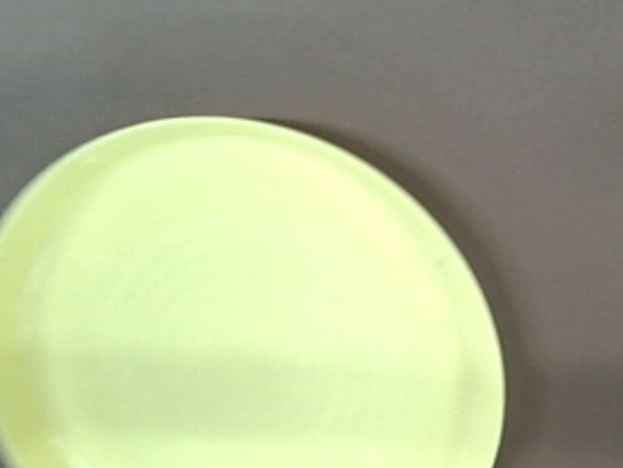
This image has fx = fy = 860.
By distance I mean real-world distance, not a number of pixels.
Q1. Any idea how far pixel (190,143) is from pixel (5,455)?
A1. 5.4 inches

Q2. How long would a straight line from pixel (321,366) to pixel (192,252) be?
A2. 2.3 inches

Q3. Camera-to-pixel (5,455) range?
A3. 12.9 inches

Q4. Tell me how far into the scene pixel (321,366) sits, measured from the camera.
A4. 11.8 inches

Q5. Estimate how far from the lens pixel (515,36) is.
A5. 10.3 inches

